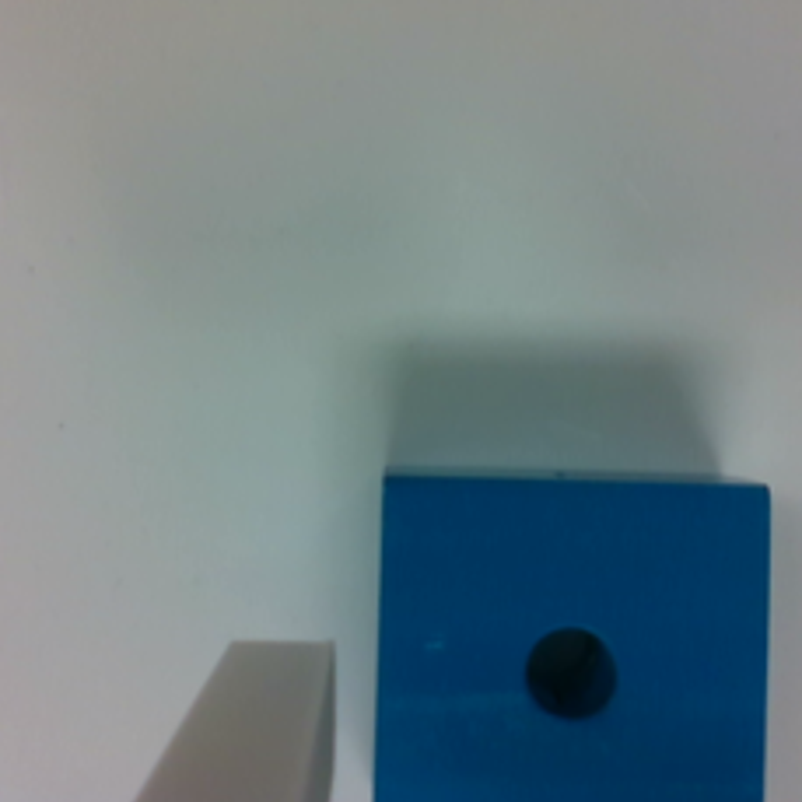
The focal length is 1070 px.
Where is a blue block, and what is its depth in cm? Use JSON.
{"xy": [656, 569], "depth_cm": 19.3}
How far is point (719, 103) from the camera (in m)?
0.221
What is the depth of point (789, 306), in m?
0.221
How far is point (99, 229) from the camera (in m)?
0.222
